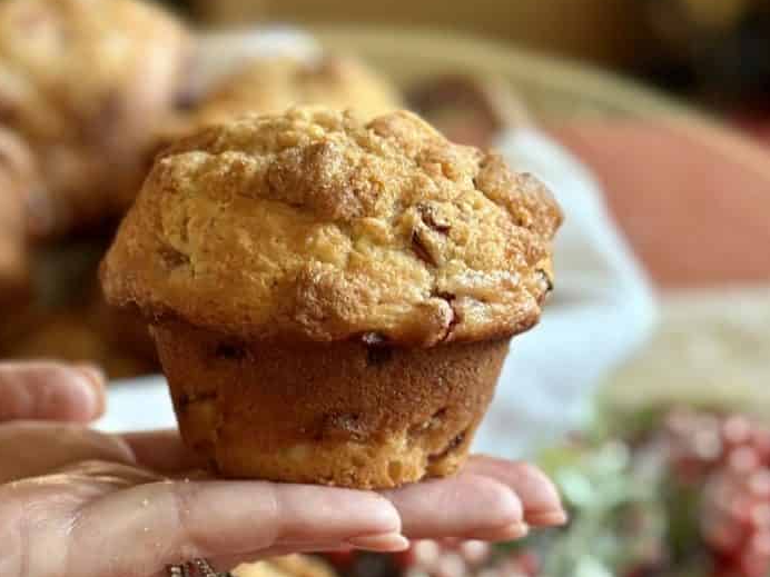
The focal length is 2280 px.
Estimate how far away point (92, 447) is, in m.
0.475
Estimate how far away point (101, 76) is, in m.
0.729
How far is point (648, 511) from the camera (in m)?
0.656
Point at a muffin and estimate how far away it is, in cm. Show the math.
Position in the image: (334, 290)
Opposite edges: (105, 290), (546, 290)
Span in pixels = 546 - 105 = 441 px
True span ~ 8.7 cm
Depth = focal length * true span / span in pixels = 2280 * 8.7 / 441 = 45.0 cm
